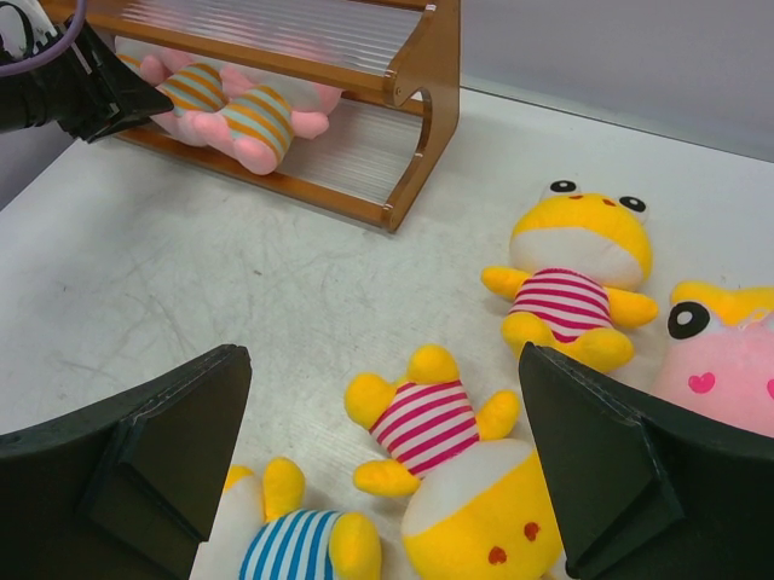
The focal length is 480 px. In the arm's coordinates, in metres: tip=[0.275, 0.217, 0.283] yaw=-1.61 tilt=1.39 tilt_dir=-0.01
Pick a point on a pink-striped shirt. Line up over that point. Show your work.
Pink-striped shirt: pixel (426, 428)
Spot straight below the gripper: (427, 466)
Gap right in the picture ≈ 0.001 m
Gap up in the picture ≈ 0.026 m
Picture right, in the arm's axes = (cos(yaw), sin(yaw)) = (cos(-1.61), sin(-1.61)) = (-0.039, -0.999)
Picture up, in the arm's axes = (-sin(yaw), cos(yaw)) = (0.999, -0.039)
Move = gap right × picture right + gap up × picture up = 0.001 × (-0.039, -0.999) + 0.026 × (0.999, -0.039) = (0.026, -0.002) m
Target = tip + move = (0.275, 0.217) + (0.026, -0.002) = (0.301, 0.215) m
Distance to move = √(0.026² + (-0.002)²) = 0.026 m
Lined up before moving (within 0.02 m)? 0.026 ≥ 0.02, so no
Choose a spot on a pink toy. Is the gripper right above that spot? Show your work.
Pink toy: pixel (716, 375)
Spot straight below the gripper: (427, 466)
Gap right in the picture ≈ 0.180 m
Gap up in the picture ≈ 0.038 m
Picture right, in the arm's axes = (cos(yaw), sin(yaw)) = (cos(-1.61), sin(-1.61)) = (-0.039, -0.999)
Picture up, in the arm's axes = (-sin(yaw), cos(yaw)) = (0.999, -0.039)
Move = gap right × picture right + gap up × picture up = 0.180 × (-0.039, -0.999) + 0.038 × (0.999, -0.039) = (0.031, -0.181) m
Target = tip + move = (0.275, 0.217) + (0.031, -0.181) = (0.306, 0.036) m
Distance to move = √(0.031² + (-0.181)²) = 0.184 m
Lined up (within 0.02 m)? 0.184 ≥ 0.02, so no
